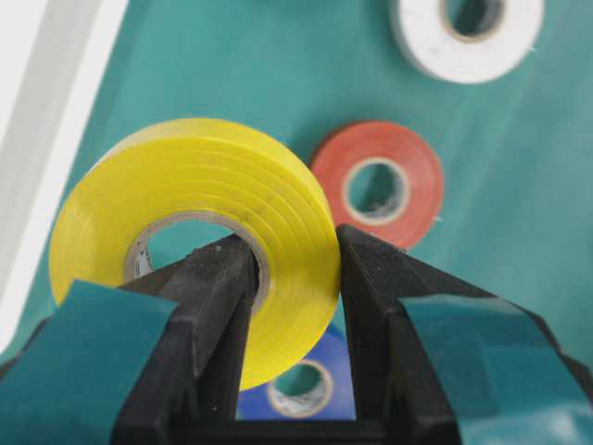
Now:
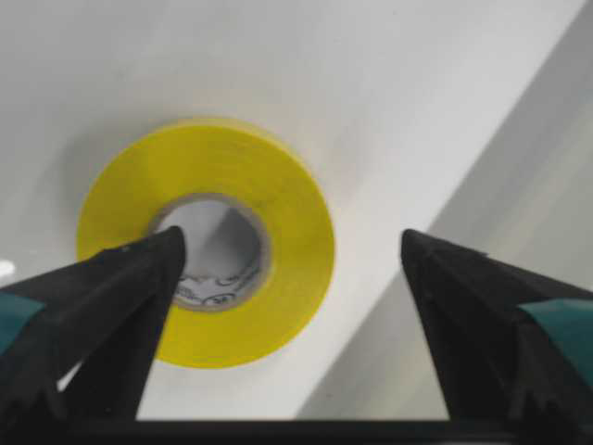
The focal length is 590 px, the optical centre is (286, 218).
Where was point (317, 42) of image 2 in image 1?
out of view
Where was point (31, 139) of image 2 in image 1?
out of view
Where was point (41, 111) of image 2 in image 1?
out of view
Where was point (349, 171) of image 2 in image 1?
out of view
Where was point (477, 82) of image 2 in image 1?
out of view
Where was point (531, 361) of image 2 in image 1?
on the gripper
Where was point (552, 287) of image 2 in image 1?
on the gripper
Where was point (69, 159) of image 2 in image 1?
out of view
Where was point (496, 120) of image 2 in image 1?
out of view
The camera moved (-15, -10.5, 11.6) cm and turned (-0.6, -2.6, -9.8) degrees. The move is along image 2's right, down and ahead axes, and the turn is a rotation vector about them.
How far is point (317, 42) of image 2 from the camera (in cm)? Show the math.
In image 1: out of view, so can't triangulate
Depth by eye ≈ 16.9 cm
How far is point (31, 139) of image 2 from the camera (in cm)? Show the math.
In image 1: out of view, so can't triangulate
Depth by eye ≈ 17.0 cm
